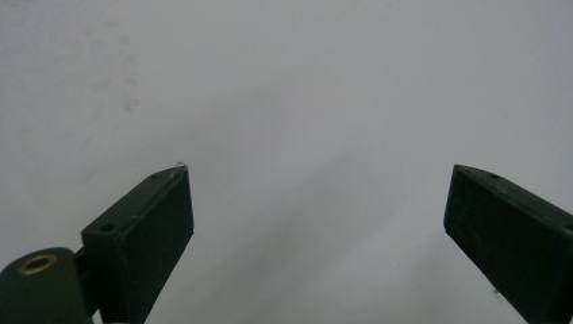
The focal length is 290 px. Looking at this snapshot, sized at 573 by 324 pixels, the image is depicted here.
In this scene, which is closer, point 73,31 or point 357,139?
point 357,139

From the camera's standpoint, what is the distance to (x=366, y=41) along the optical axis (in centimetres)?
22.7

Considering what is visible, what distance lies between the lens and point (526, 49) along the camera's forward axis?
221 mm

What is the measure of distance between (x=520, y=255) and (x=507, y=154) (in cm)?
13.5

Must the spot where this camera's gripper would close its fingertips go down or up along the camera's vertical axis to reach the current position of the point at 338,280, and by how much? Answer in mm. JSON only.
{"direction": "down", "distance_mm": 50}

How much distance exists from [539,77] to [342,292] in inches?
8.18

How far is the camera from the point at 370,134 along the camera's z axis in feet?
0.607

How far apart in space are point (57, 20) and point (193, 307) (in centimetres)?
25.7

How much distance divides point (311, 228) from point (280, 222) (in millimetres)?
17

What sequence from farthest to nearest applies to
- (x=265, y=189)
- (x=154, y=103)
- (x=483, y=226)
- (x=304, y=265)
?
(x=154, y=103) → (x=265, y=189) → (x=304, y=265) → (x=483, y=226)

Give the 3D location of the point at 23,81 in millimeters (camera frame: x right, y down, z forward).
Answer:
(-188, -58, 208)

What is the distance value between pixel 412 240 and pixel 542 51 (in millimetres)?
191

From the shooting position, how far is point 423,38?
0.749 feet

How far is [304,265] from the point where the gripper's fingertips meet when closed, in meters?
0.055

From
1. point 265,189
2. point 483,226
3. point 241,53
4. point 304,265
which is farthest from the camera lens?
point 241,53

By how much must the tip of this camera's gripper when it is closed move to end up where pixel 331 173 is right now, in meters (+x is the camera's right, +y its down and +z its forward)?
(0.017, -0.001, 0.058)

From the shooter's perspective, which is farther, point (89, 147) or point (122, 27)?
point (122, 27)

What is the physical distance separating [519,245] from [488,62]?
196 millimetres

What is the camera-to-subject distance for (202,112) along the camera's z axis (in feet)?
0.637

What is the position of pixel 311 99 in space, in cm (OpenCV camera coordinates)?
(1.7, -4.3, 19.9)

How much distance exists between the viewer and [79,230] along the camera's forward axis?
156mm

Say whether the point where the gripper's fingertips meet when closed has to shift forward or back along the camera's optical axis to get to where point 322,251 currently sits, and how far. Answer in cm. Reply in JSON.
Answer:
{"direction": "forward", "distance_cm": 3.7}

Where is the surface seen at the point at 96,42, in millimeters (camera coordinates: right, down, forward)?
(-149, -94, 228)

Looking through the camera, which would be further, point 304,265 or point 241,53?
point 241,53

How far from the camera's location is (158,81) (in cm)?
20.8

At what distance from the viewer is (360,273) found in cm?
14.5

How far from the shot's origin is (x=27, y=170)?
0.569 ft
